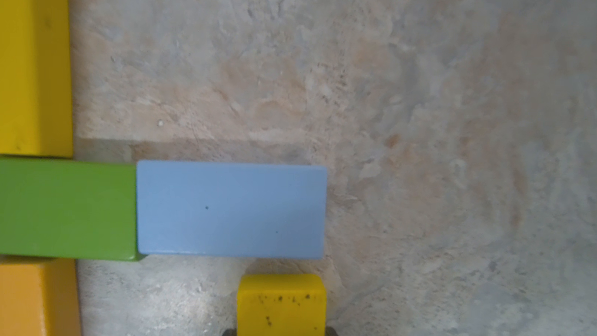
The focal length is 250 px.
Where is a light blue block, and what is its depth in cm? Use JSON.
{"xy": [231, 209], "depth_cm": 8.1}
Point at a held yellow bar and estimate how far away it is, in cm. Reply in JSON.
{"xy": [281, 308], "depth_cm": 8.2}
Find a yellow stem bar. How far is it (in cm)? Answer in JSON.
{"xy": [6, 57], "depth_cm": 7.8}
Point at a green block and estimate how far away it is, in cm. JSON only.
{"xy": [44, 207], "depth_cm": 8.3}
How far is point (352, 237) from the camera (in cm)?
9.6
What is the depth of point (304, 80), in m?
0.091
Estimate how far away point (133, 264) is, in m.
0.097
